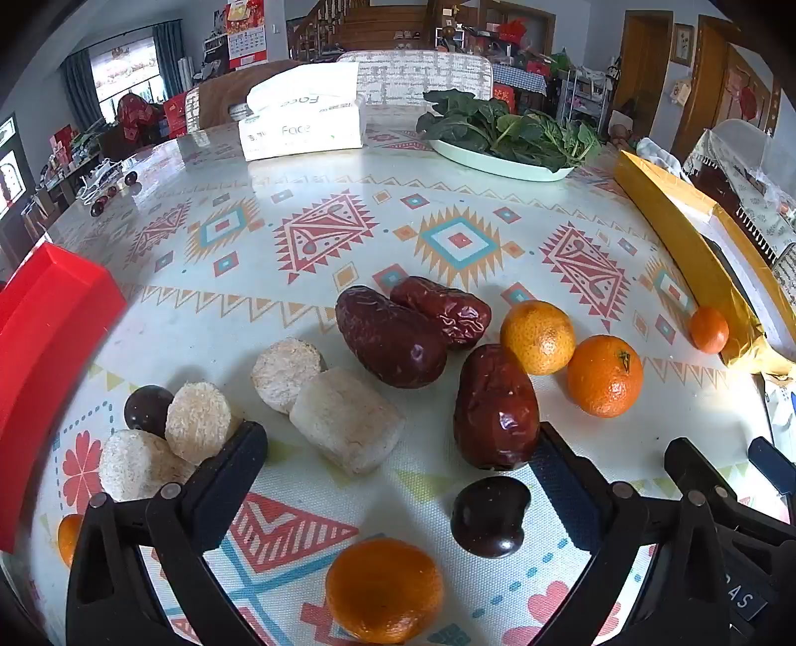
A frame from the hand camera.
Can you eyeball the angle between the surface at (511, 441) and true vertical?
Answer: 63°
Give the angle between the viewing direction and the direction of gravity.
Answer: 38°
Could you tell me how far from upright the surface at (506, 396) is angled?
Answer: 83°
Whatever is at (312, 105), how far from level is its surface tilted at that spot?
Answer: 27°
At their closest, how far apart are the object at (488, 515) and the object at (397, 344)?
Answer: 39mm
